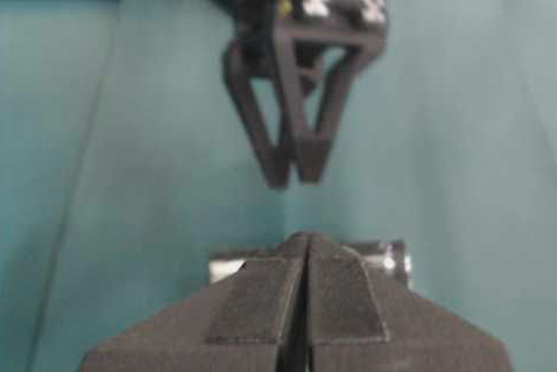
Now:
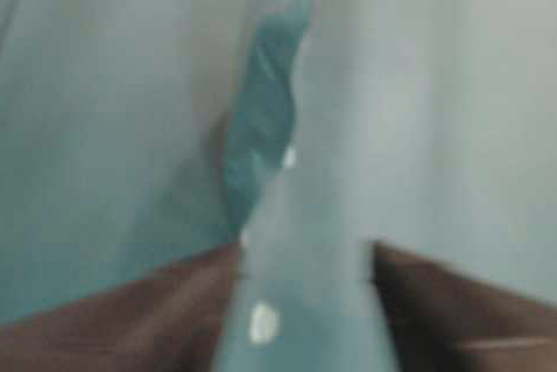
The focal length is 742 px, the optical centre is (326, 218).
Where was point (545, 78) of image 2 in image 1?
[529, 250]
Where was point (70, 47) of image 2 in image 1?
[84, 309]
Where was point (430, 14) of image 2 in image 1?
[409, 211]
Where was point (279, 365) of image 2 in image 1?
out of view
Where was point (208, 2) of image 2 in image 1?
[203, 243]
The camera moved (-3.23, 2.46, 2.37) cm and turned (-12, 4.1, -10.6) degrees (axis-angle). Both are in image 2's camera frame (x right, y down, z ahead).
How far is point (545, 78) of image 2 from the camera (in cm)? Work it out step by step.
Same point in image 1: (529, 250)
Lens distortion: small
Corrected for the turn = (529, 250) rotated by (12, -4.1, 10.6) degrees = (480, 127)
Shift in x = 480 - 545 = -65 px
Pixels from centre = 480 - 326 = 154 px
Depth = (focal length · move right - pixels from centre · move ahead) / shift = (742 · (-3.23) - 154 · 2.37) / (-65) = (-2396.66 - 364.98) / (-65) = -2761.64 / (-65) = 42.5 cm
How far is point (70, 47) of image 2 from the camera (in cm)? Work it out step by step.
Same point in image 1: (84, 309)
Lens distortion: small
Corrected for the turn = (84, 309) rotated by (12, -4.1, 10.6) degrees = (25, 102)
Shift in y = 102 - 47 = 55 px
Pixels from centre = 102 - 218 = -116 px
Depth = (focal length · move down - pixels from centre · move ahead) / shift = (742 · 2.46 - (-116) · 2.37) / 55 = (1825.32 - (-274.92)) / 55 = 2100.24 / 55 = 38.2 cm
